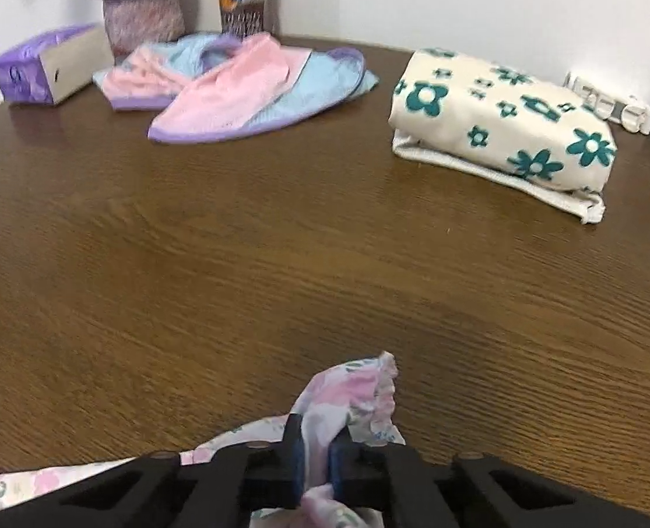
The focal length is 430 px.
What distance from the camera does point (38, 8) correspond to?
1.883 ft

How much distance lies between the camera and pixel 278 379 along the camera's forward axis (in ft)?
0.597

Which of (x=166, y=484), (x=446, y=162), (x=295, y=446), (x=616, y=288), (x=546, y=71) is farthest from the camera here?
(x=546, y=71)

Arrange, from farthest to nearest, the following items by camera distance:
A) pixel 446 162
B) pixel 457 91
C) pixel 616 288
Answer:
pixel 446 162 > pixel 457 91 > pixel 616 288

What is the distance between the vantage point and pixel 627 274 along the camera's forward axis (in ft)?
0.753

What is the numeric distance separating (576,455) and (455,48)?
0.446 m

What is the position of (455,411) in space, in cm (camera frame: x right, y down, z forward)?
(5.6, 6.1, 17.2)

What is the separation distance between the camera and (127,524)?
2.11 inches

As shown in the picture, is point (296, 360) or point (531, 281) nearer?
point (296, 360)

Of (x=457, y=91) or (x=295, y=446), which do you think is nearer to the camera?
(x=295, y=446)

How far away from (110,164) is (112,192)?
39 mm

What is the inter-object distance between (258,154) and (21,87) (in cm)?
32.8

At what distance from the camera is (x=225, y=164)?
0.950 feet

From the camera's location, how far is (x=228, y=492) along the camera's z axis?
68 mm

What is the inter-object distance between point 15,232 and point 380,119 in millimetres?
286

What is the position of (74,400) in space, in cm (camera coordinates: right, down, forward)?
(-11.7, 6.0, 17.1)

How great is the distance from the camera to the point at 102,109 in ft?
1.196

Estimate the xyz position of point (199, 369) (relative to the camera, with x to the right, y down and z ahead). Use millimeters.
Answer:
(-56, 46, 185)

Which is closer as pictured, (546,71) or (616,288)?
(616,288)

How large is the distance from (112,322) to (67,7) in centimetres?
69.4

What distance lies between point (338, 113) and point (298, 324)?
0.203m

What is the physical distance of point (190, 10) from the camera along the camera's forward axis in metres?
0.516

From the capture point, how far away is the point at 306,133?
0.314 metres
